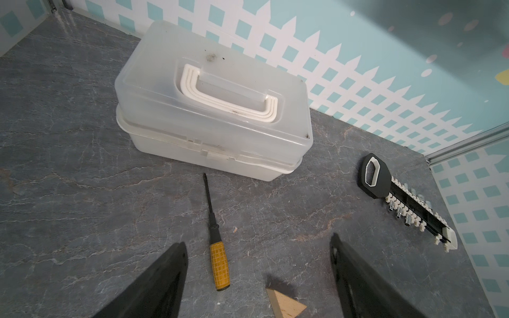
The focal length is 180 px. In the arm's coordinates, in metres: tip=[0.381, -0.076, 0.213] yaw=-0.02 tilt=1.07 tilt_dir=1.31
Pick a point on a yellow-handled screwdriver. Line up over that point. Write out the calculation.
Yellow-handled screwdriver: at (217, 261)
Going straight down, the gripper lands at: (201, 265)
Error right in the picture ≈ 0.018 m
Error up in the picture ≈ 0.003 m
Picture right, in the arm's axes = (cos(yaw), sin(yaw)) = (cos(-0.02), sin(-0.02)) = (1.000, -0.020)
Picture up, in the arm's axes = (-sin(yaw), cos(yaw)) = (0.020, 1.000)
Move = error right × picture right + error up × picture up = 0.018 × (1.000, -0.020) + 0.003 × (0.020, 1.000) = (0.018, 0.003) m
New position = tip + move = (0.381, -0.076) + (0.018, 0.003) = (0.399, -0.073) m
Distance to move = √(0.018² + 0.003²) = 0.018 m
Lined up before moving (within 0.02 m)? 0.018 < 0.02, so yes
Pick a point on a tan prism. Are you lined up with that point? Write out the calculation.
Tan prism: at (285, 304)
Going straight down, the gripper lands at: (201, 265)
Error right in the picture ≈ 0.116 m
Error up in the picture ≈ -0.045 m
Picture right, in the arm's axes = (cos(yaw), sin(yaw)) = (cos(-0.02), sin(-0.02)) = (1.000, -0.020)
Picture up, in the arm's axes = (-sin(yaw), cos(yaw)) = (0.020, 1.000)
Move = error right × picture right + error up × picture up = 0.116 × (1.000, -0.020) + (-0.045) × (0.020, 1.000) = (0.115, -0.047) m
New position = tip + move = (0.381, -0.076) + (0.115, -0.047) = (0.496, -0.123) m
Distance to move = √(0.115² + (-0.047)²) = 0.124 m
Lined up (within 0.02 m)? 0.124 ≥ 0.02, so no
